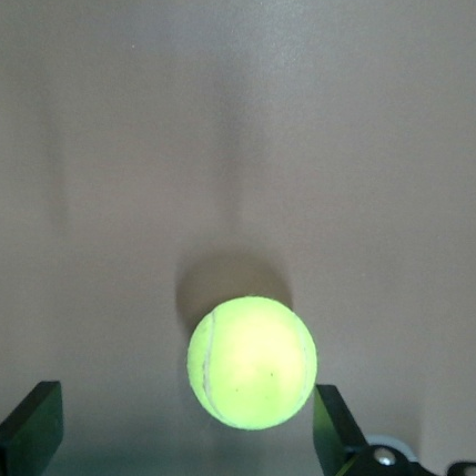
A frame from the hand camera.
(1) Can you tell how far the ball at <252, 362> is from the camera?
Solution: It's 18.9 centimetres away.
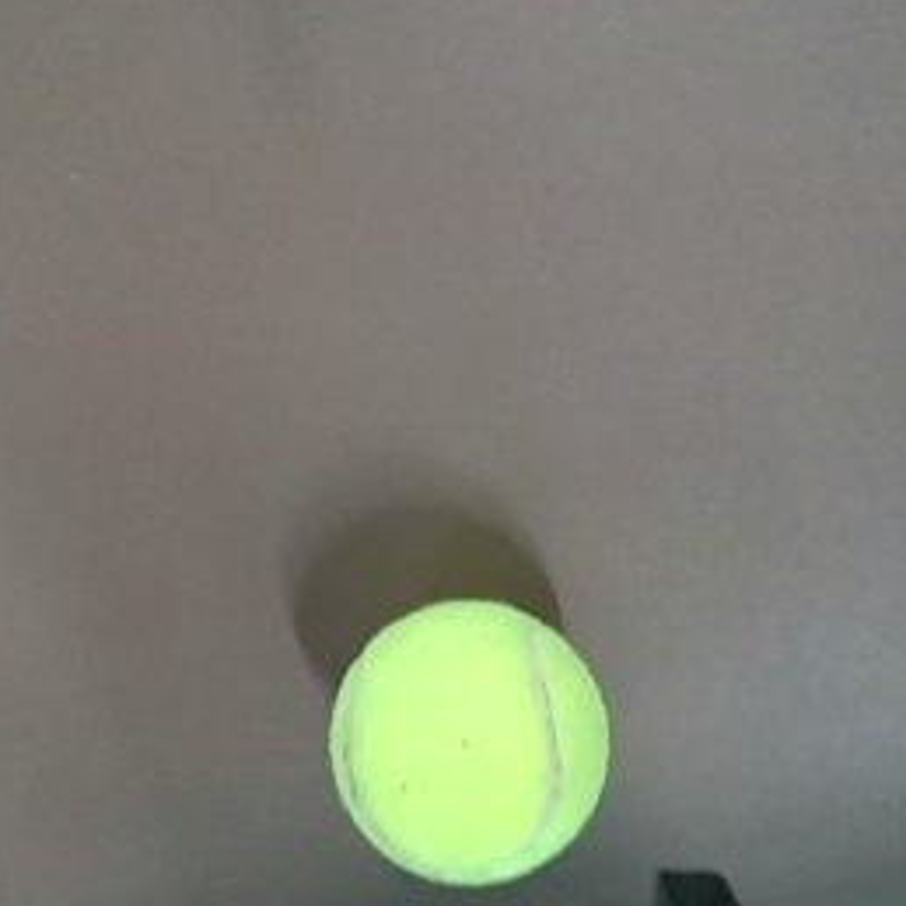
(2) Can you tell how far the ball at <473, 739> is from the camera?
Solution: It's 29.7 centimetres away.
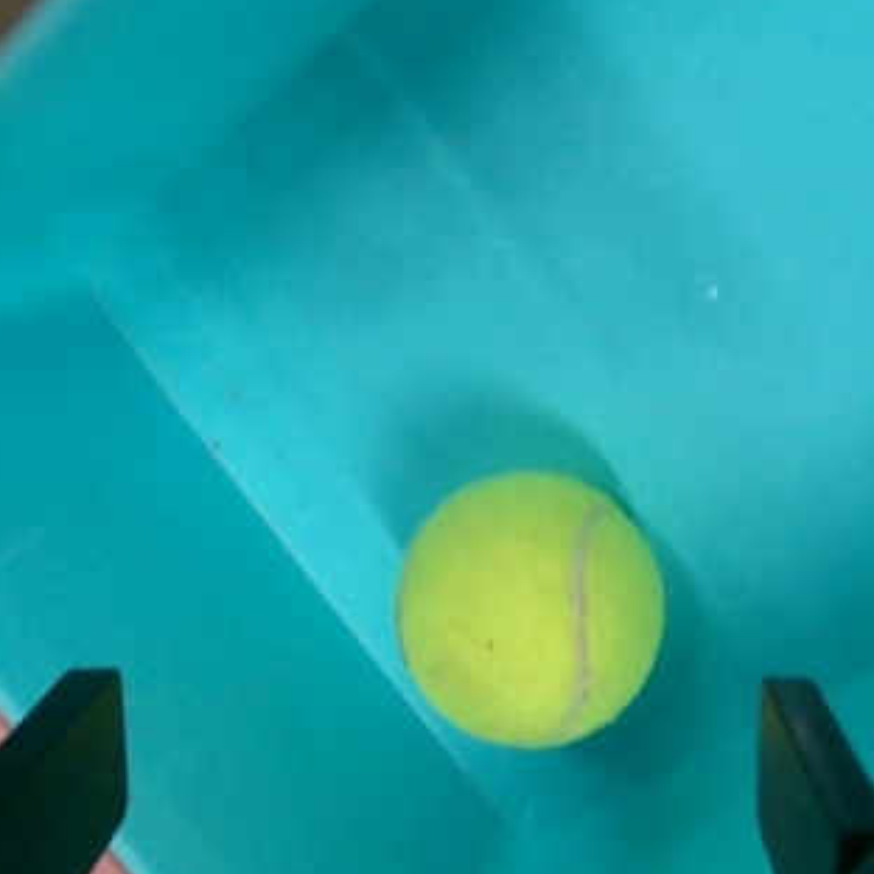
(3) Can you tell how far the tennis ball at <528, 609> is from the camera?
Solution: It's 24.5 centimetres away.
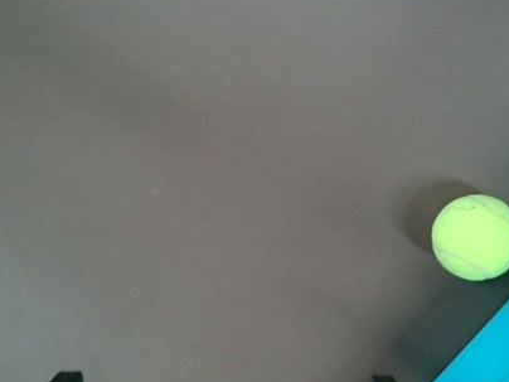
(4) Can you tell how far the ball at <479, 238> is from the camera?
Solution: It's 36.6 centimetres away.
